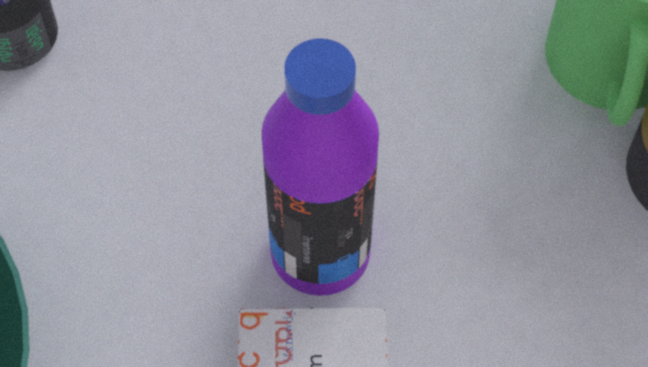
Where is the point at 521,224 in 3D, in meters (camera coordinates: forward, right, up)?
(0.680, 0.107, -0.022)

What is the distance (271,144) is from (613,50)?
216 millimetres

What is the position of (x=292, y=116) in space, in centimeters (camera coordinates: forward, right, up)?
(53.9, -1.4, 2.9)

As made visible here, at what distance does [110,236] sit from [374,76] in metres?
0.18

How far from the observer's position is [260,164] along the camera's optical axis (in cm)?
69.8

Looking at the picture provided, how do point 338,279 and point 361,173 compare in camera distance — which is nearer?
point 361,173

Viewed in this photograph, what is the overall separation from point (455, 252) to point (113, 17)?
249mm

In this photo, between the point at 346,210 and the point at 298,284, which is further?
the point at 298,284

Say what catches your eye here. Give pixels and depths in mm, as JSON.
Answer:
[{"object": "mug", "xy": [601, 53], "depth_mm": 676}]

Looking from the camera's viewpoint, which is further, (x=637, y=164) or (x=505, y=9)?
(x=505, y=9)

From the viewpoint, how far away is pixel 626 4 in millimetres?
636

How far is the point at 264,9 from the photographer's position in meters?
0.75

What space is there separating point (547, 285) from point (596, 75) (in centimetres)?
12.1

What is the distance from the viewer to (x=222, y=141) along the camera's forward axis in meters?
0.71

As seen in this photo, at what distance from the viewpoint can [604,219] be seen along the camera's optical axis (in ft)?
2.24

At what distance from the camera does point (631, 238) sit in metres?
0.68

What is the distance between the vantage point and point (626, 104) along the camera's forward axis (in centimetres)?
64.6

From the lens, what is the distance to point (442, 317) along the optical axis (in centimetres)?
65.4
